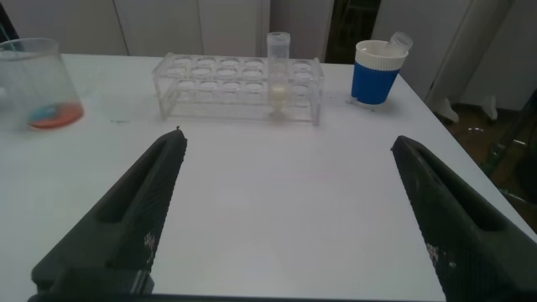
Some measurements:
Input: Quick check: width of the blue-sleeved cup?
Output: 2.5 in
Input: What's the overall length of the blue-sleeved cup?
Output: 4.0 in
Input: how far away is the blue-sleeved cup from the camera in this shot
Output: 15.6 in
